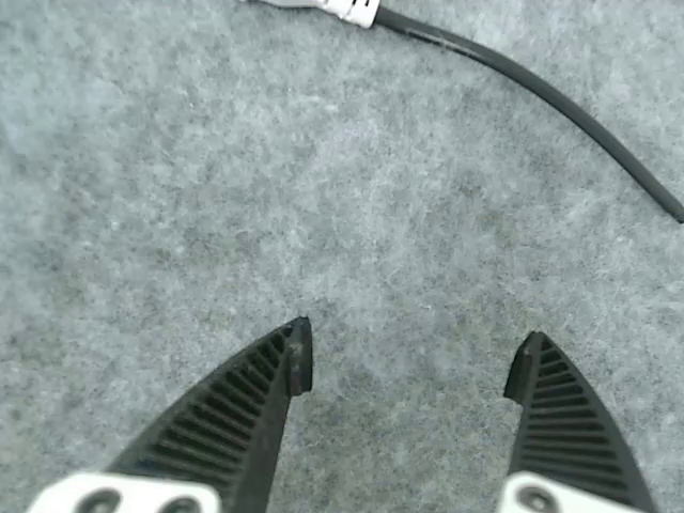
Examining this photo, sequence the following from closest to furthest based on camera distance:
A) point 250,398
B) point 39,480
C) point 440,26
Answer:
point 250,398, point 39,480, point 440,26

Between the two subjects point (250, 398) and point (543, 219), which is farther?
point (543, 219)

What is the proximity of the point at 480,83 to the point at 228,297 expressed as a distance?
0.096m

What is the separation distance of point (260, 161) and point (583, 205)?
10.1 cm

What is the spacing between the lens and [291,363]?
0.105 m

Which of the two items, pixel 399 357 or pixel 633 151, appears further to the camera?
pixel 633 151

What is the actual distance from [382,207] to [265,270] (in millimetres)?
37

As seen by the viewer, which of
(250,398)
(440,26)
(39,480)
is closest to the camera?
(250,398)

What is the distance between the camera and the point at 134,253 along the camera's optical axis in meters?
0.120

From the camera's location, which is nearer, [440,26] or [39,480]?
[39,480]

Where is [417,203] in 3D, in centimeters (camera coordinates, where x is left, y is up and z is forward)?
(-1.9, 1.5, 13.9)

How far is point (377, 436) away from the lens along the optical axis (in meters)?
0.136

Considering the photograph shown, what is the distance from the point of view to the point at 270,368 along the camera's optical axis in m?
0.100

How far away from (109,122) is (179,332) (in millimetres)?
55

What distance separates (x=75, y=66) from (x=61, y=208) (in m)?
0.035

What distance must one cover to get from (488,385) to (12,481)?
0.126m

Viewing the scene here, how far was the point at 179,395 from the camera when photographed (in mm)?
123

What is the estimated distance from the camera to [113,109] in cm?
11.9

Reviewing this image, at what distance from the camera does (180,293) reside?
12.3 cm

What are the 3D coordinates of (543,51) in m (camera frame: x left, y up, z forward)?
(-0.059, 0.063, 0.150)

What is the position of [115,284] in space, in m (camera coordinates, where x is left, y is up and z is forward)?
(0.058, -0.007, 0.119)

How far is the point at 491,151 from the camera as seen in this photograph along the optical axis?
0.476ft

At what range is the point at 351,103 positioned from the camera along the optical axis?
13.4 cm
